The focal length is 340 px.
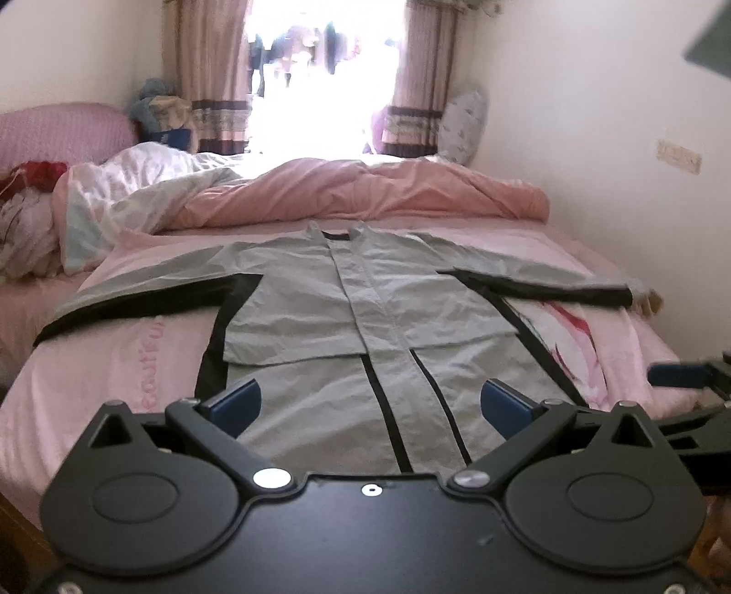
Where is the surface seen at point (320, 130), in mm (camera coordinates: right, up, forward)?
(-535, 1648, 3011)

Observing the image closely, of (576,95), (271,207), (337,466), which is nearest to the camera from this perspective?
(337,466)

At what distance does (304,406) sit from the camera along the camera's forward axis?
1.289 ft

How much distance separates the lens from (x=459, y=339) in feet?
1.749

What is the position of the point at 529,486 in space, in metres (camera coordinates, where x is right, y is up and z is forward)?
(0.030, -0.037, 0.054)

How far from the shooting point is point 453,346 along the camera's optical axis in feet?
1.701

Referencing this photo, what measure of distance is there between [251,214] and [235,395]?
96.0cm

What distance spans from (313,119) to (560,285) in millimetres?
3021

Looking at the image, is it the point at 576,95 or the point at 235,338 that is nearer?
the point at 235,338

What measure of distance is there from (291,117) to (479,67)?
5.956ft

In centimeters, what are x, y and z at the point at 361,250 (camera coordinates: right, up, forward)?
(-3.5, 11.7, 81.3)

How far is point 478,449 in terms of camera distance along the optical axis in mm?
338

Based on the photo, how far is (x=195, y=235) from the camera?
2.995 ft

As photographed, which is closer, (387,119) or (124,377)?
(124,377)

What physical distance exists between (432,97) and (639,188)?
2007 mm

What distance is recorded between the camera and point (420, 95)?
8.357ft

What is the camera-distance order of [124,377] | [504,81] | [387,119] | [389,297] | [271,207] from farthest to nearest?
[387,119], [504,81], [271,207], [389,297], [124,377]

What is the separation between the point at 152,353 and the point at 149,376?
5.9cm

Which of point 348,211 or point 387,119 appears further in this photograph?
point 387,119

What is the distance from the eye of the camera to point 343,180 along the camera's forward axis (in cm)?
107.4

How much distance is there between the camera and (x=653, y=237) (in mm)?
1153

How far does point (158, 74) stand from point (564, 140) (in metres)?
3.078

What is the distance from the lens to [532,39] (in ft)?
5.180
